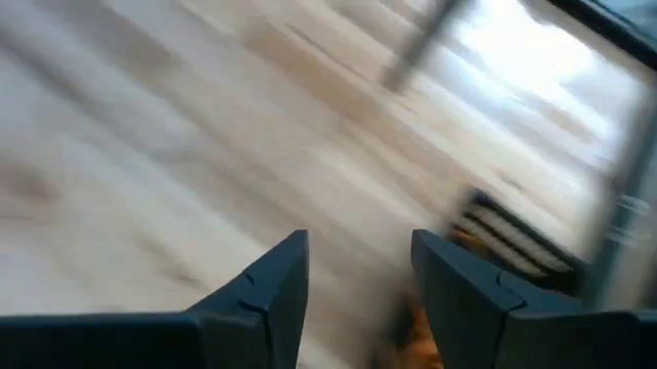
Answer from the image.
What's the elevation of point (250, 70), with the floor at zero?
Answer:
Its height is 0 millimeters.
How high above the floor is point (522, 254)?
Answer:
Its height is 30 millimeters.
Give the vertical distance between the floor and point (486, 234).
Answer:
It's 27 millimeters up.
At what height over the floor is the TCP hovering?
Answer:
The drop is 166 millimeters.
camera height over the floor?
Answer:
The camera is at 273 millimeters.
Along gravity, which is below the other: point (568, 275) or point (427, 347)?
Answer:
It's point (427, 347).
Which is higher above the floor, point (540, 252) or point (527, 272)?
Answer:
It's point (540, 252).
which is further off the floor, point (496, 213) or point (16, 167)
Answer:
Point (496, 213) is higher.
